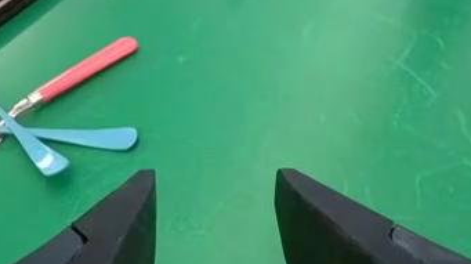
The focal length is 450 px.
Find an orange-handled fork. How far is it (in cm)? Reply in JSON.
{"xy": [118, 51], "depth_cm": 38.1}
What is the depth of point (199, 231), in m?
0.26
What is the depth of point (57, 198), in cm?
28.9
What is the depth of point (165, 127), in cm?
32.5
